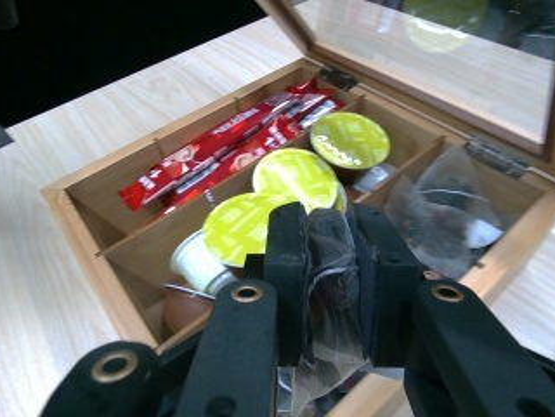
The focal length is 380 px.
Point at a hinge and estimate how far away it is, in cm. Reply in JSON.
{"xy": [495, 157], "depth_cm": 22.9}
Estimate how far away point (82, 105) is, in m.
0.444
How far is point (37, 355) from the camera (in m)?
0.247
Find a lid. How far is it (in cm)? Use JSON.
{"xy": [441, 52], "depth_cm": 20.3}
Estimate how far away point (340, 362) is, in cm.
8.8
